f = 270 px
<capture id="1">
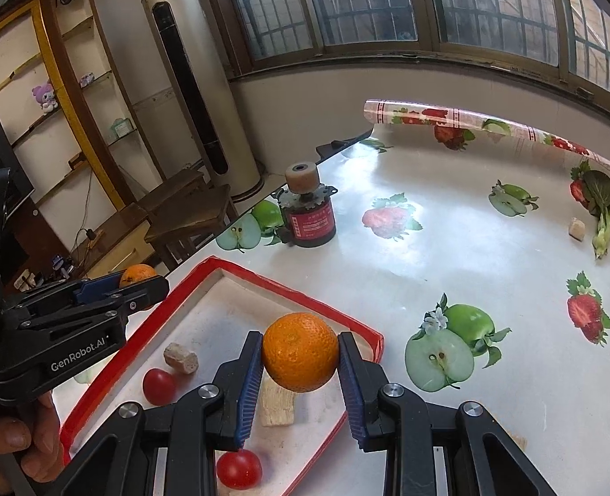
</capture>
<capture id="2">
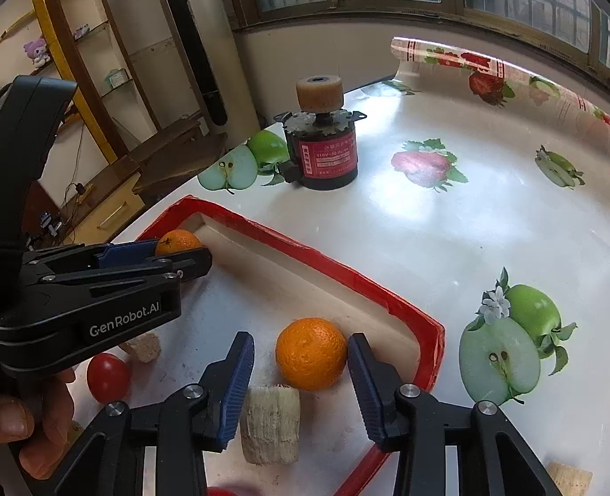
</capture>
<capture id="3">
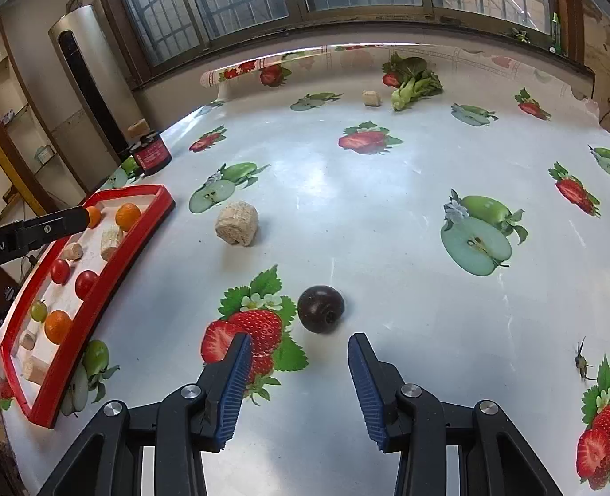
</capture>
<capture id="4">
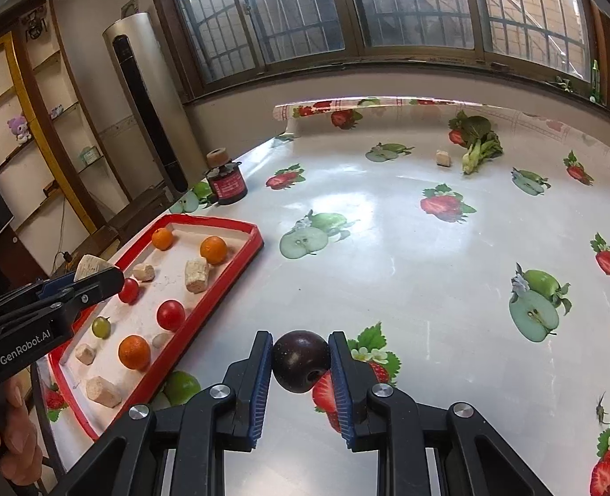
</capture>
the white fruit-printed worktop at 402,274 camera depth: 25.3 centimeters
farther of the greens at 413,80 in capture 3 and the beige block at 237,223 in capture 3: The greens
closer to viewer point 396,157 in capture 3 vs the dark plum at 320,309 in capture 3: The dark plum at 320,309 in capture 3
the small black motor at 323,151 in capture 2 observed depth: 19.8 centimeters
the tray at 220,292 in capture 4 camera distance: 27.0 centimeters
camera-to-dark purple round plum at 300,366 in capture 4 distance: 10.7 centimeters
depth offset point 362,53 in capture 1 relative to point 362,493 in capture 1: 98.1 centimeters
